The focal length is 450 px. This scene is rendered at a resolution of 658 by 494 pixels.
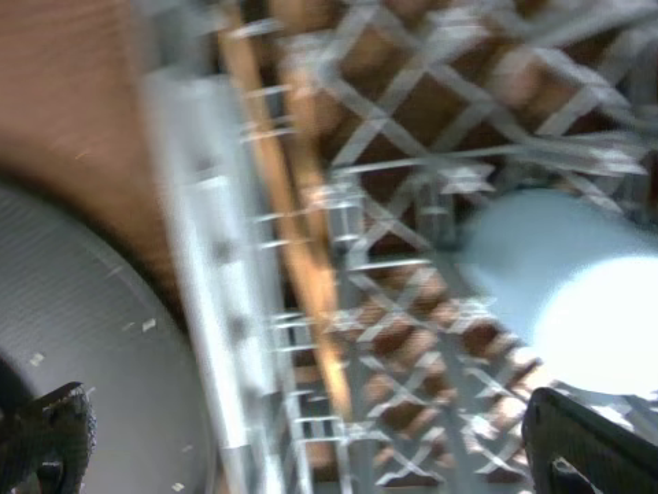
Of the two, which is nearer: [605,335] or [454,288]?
[605,335]

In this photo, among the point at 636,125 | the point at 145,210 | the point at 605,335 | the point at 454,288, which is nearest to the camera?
the point at 605,335

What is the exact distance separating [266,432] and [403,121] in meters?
0.181

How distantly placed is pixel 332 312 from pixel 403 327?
0.180 ft

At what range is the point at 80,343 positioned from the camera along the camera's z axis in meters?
0.296

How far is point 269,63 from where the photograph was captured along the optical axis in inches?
9.33

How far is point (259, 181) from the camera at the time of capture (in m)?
0.247

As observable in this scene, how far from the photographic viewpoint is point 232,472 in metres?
0.200

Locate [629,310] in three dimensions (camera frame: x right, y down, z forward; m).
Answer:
(0.105, 0.022, 0.161)

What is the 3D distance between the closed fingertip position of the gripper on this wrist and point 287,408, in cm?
19.8

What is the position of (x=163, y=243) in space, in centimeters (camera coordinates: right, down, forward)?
(-10.6, -0.2, 27.8)

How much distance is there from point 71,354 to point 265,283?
16.0 cm

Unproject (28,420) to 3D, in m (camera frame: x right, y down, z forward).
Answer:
(-0.051, 0.030, 0.072)

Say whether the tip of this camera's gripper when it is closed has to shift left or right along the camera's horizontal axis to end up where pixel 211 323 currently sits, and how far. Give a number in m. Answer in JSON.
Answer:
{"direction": "left", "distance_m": 0.042}

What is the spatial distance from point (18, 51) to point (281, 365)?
0.249 meters

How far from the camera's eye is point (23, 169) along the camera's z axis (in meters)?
0.270

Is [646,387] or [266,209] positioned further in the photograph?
[266,209]

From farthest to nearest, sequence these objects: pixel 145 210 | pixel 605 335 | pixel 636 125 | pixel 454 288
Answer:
1. pixel 145 210
2. pixel 636 125
3. pixel 454 288
4. pixel 605 335

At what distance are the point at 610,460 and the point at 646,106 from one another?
226 mm

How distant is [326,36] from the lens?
239 mm

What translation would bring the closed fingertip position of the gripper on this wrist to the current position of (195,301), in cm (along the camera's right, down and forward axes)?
(-4.8, -1.3, 8.3)

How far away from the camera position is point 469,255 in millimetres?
236

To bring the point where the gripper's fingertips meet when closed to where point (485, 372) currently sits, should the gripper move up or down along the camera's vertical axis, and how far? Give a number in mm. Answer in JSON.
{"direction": "down", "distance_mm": 44}

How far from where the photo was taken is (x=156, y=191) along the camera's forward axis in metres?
0.270

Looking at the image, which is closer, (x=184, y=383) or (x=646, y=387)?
(x=646, y=387)

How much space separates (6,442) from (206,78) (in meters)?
0.160

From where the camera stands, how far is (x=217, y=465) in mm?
303
